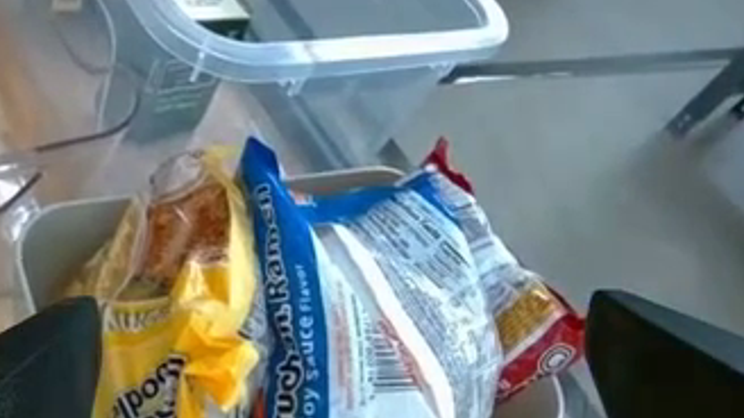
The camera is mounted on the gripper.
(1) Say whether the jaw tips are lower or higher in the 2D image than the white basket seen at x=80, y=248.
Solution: lower
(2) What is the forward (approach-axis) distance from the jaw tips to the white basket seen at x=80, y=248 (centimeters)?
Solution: about 14.6 centimeters
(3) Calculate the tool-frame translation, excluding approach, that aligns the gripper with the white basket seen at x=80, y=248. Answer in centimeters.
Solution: left 8.6 centimeters, down 5.1 centimeters
